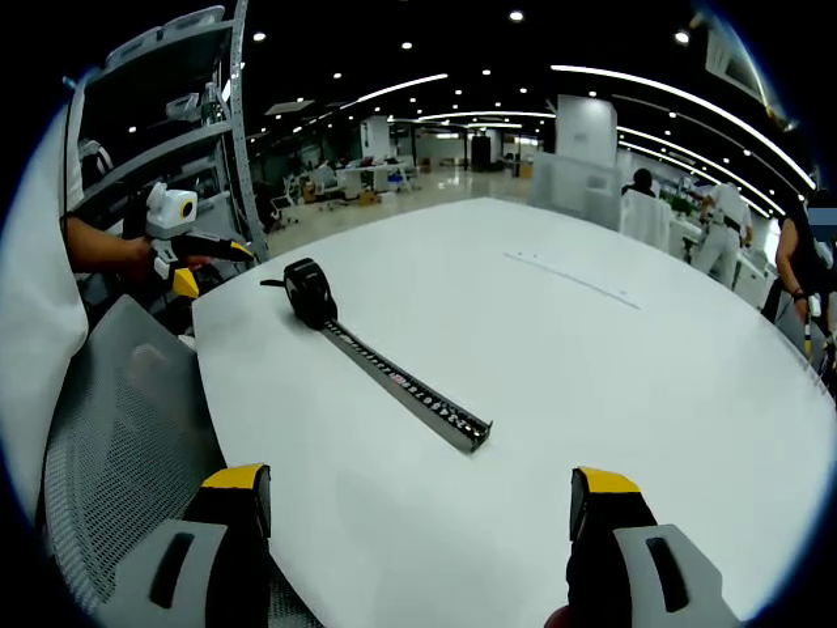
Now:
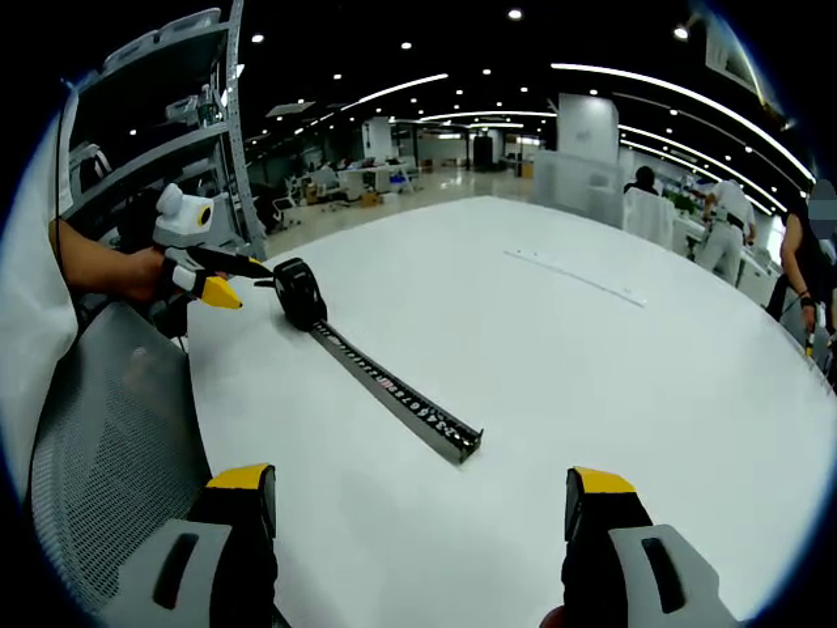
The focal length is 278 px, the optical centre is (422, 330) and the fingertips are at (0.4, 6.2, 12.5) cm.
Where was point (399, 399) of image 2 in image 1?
[413, 394]
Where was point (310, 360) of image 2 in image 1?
[320, 357]
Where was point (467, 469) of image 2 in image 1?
[478, 457]
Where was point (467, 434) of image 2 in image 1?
[477, 426]
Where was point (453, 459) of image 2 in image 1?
[464, 449]
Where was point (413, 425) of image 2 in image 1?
[426, 418]
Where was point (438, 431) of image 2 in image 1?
[450, 423]
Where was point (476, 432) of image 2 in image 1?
[486, 424]
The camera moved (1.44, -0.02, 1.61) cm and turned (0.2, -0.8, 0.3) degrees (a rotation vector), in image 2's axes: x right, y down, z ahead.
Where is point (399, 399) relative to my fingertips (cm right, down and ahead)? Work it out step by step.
In image 1: (413, 394)
Lens distortion: small
Without the rotation = (413, 394) rotated by (-0.2, 0.8, -0.3) degrees = (417, 395)
Shift in x = 417 - 399 = 18 px
Pixels from centre = 417 - 422 = -5 px
Depth = (focal length * move right - pixels from centre * move ahead) / shift = (278 * 1.44 - (-5) * 1.61) / 18 = (400.32 - (-8.05)) / 18 = 408.37 / 18 = 22.7 cm
Right of the camera ≈ -1.9 cm
Down from the camera ≈ 5.8 cm
From the fingertips = (right, down, depth) - fingertips = (-1.9, 5.8, 22.7) - (0.4, 6.2, 12.5) = (-2.3, -0.4, 10.2) cm
Would closing now pinch that exact spot? no
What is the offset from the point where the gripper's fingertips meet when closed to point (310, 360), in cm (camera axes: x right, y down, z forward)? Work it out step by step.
In image 1: (320, 357)
Lens distortion: too large to triangulate
Depth ≈ 30.2 cm
Right of the camera ≈ -12.9 cm
Down from the camera ≈ 3.4 cm
From the fingertips = (right, down, depth) - fingertips = (-12.9, 3.4, 30.2) - (0.4, 6.2, 12.5) = (-13.3, -2.8, 17.7) cm
Would closing now pinch that exact spot? no
